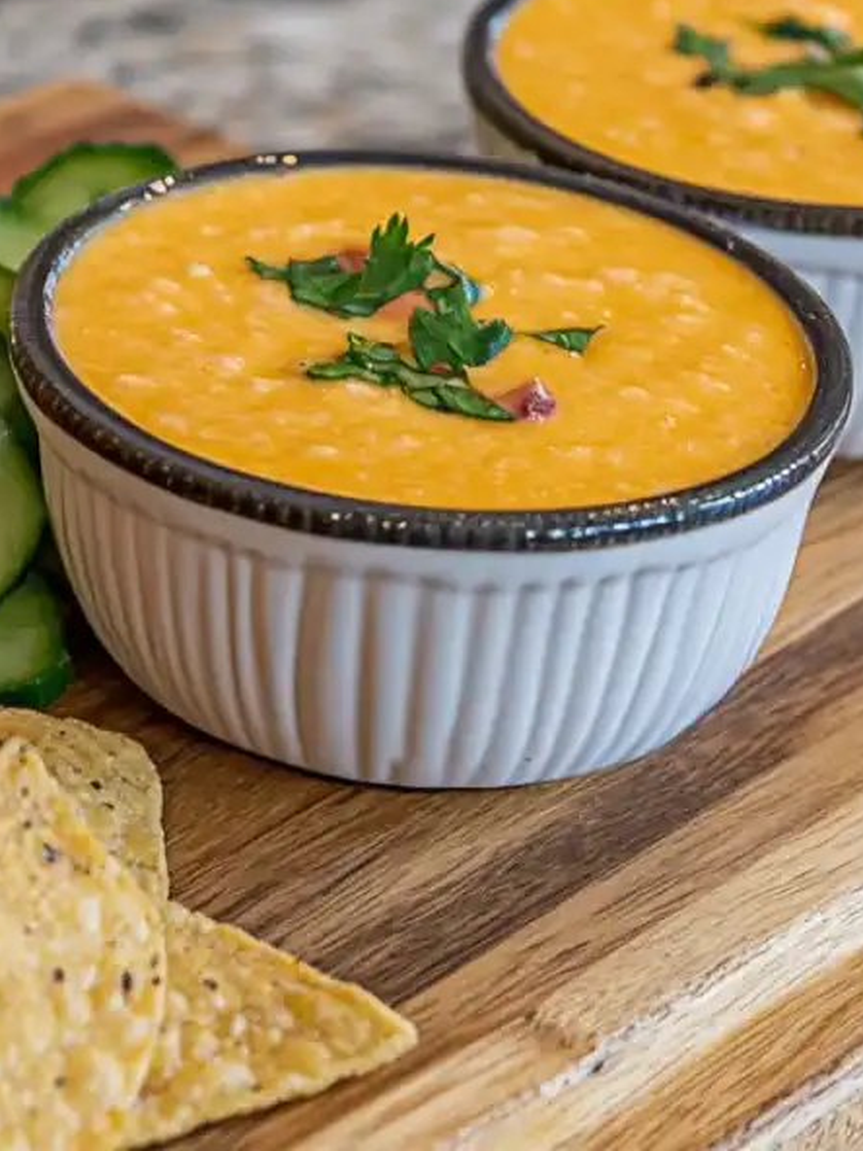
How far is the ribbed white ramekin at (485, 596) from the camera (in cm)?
58.1
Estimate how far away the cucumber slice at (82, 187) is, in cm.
68.2
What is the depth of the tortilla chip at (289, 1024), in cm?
54.0
